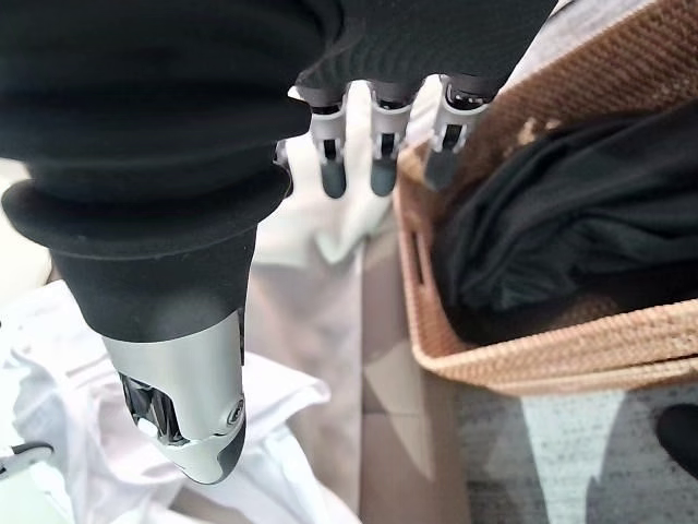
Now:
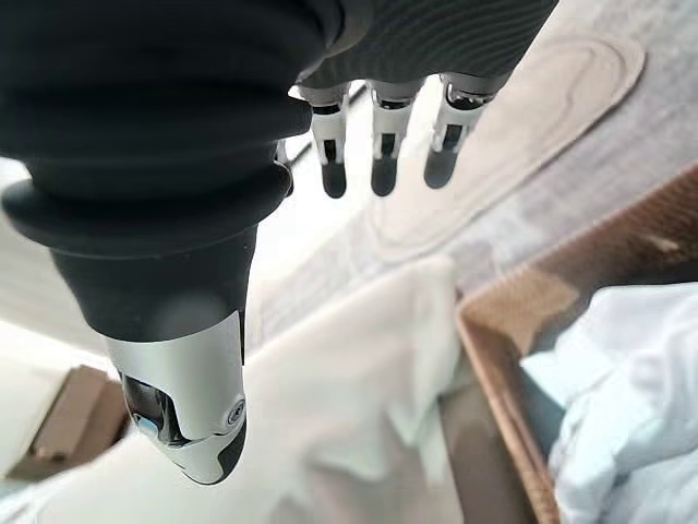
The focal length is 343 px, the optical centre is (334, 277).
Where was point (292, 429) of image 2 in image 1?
hidden
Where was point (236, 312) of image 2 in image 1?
on the gripper
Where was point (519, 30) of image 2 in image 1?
on the gripper
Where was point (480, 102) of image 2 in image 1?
on the gripper
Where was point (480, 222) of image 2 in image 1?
hidden
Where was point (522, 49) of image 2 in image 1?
on the gripper
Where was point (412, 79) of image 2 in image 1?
on the gripper
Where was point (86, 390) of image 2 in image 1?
hidden
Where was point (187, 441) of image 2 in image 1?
on the gripper
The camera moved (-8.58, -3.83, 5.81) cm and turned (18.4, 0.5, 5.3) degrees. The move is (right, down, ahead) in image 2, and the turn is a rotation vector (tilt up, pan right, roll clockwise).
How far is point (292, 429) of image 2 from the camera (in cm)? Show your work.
Same point in image 1: hidden, so can't triangulate
Depth ≈ 30.6 cm
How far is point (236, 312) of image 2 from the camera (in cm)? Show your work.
Same point in image 1: it moves with the camera, so can't triangulate
Depth ≈ 7.1 cm
